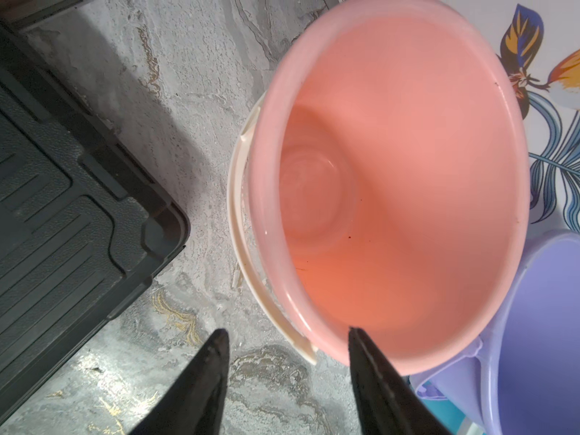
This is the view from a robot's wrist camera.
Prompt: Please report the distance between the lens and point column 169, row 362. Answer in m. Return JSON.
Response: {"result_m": 0.26}

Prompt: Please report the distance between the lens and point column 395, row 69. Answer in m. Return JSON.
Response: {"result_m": 0.16}

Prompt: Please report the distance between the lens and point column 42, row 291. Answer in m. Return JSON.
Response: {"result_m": 0.16}

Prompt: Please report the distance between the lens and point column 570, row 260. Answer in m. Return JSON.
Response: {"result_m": 0.25}

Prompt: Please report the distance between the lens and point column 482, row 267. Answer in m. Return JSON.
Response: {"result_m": 0.18}

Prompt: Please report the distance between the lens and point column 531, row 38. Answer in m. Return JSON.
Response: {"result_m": 0.24}

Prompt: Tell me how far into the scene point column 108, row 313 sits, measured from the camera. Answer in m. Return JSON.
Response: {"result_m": 0.18}

